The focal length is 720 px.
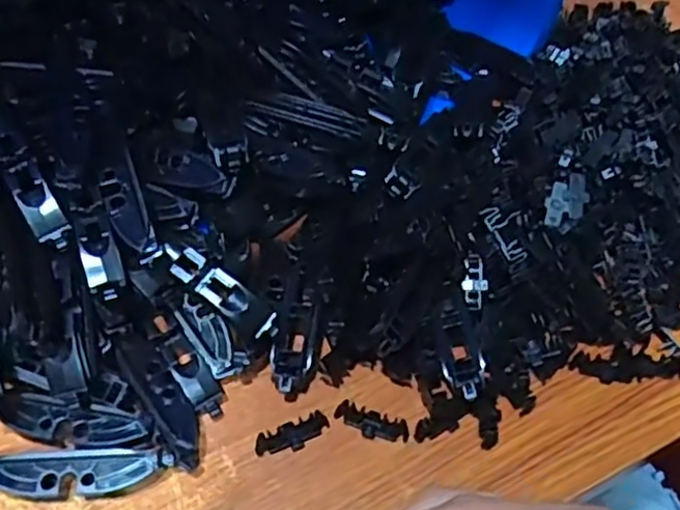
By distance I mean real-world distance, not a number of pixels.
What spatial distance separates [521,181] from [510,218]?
0.095 ft

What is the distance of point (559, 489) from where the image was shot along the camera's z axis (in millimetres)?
333

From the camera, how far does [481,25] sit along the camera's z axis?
49.4 cm

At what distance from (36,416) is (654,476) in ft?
1.522

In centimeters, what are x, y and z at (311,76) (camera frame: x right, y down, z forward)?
(-1.5, -9.4, 37.5)

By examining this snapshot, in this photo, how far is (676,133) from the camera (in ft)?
1.512

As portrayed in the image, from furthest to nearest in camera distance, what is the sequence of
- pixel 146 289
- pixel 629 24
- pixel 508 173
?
pixel 629 24, pixel 508 173, pixel 146 289

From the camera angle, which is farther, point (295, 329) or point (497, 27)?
point (497, 27)

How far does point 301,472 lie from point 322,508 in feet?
0.063

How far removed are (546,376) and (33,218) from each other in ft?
0.846

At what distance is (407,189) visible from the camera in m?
0.388

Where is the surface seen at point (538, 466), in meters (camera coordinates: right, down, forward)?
(0.093, 0.100, 0.337)

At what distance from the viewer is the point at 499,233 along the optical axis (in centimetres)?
38.1

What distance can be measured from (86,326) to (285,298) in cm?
9.7

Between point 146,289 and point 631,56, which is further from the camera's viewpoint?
point 631,56

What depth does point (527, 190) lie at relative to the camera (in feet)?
1.307

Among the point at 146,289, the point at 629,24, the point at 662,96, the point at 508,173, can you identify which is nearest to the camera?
the point at 146,289

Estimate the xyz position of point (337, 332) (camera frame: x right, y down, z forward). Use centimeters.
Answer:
(-0.1, 3.7, 34.0)

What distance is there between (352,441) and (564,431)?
103 mm

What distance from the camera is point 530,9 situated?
46.2cm

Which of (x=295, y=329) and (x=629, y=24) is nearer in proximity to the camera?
(x=295, y=329)

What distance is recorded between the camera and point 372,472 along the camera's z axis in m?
0.329

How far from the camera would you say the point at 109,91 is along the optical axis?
0.372 m
